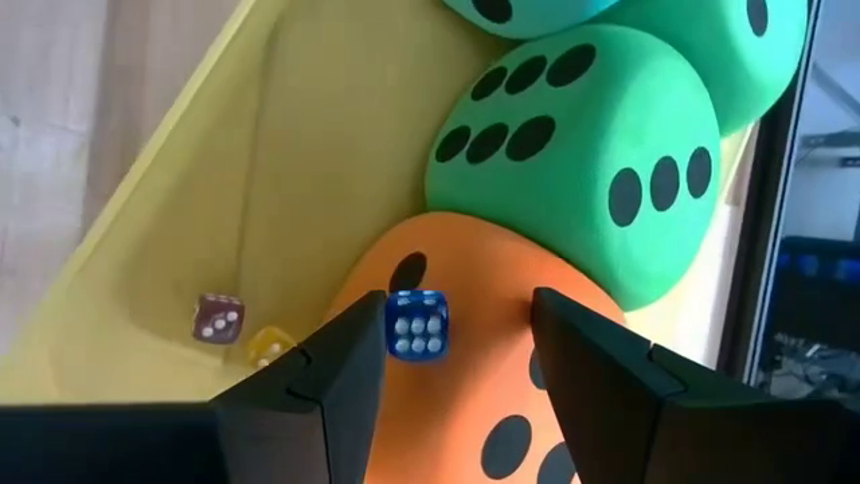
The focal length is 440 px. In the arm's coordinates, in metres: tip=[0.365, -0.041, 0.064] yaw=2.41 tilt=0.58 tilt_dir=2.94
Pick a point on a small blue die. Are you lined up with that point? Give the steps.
Small blue die: at (418, 324)
Going straight down, the gripper lands at: (464, 315)
Gap right in the image ≈ -0.015 m
Gap up in the image ≈ 0.000 m
Image right, in the arm's axes = (cos(yaw), sin(yaw)) = (cos(2.41), sin(2.41)) = (-0.744, 0.668)
Image up, in the arm's axes = (-sin(yaw), cos(yaw)) = (-0.668, -0.744)
Move = gap right × image right + gap up × image up = -0.015 × (-0.744, 0.668) + 0.000 × (-0.668, -0.744) = (0.011, -0.010) m
Target = tip + move = (0.365, -0.041) + (0.011, -0.010) = (0.376, -0.051) m
Distance to move = √(0.011² + (-0.010)²) = 0.015 m
Lined up (within 0.02 m)? 0.015 < 0.02, so yes
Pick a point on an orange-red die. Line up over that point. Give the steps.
Orange-red die: at (444, 402)
Going straight down, the gripper lands at: (464, 315)
Gap right in the image ≈ -0.007 m
Gap up in the image ≈ -0.020 m
Image right, in the arm's axes = (cos(yaw), sin(yaw)) = (cos(2.41), sin(2.41)) = (-0.744, 0.668)
Image up, in the arm's axes = (-sin(yaw), cos(yaw)) = (-0.668, -0.744)
Move = gap right × image right + gap up × image up = -0.007 × (-0.744, 0.668) + (-0.020) × (-0.668, -0.744) = (0.019, 0.010) m
Target = tip + move = (0.365, -0.041) + (0.019, 0.010) = (0.384, -0.031) m
Distance to move = √(0.019² + 0.010²) = 0.021 m
Lined up before the move (within 0.02 m)? 0.021 ≥ 0.02, so no
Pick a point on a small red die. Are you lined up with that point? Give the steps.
Small red die: at (214, 319)
Going straight down, the gripper lands at: (464, 315)
Gap right in the image ≈ -0.053 m
Gap up in the image ≈ -0.010 m
Image right, in the arm's axes = (cos(yaw), sin(yaw)) = (cos(2.41), sin(2.41)) = (-0.744, 0.668)
Image up, in the arm's axes = (-sin(yaw), cos(yaw)) = (-0.668, -0.744)
Move = gap right × image right + gap up × image up = -0.053 × (-0.744, 0.668) + (-0.010) × (-0.668, -0.744) = (0.046, -0.028) m
Target = tip + move = (0.365, -0.041) + (0.046, -0.028) = (0.411, -0.069) m
Distance to move = √(0.046² + (-0.028)²) = 0.054 m
Lined up (within 0.02 m)? 0.054 ≥ 0.02, so no
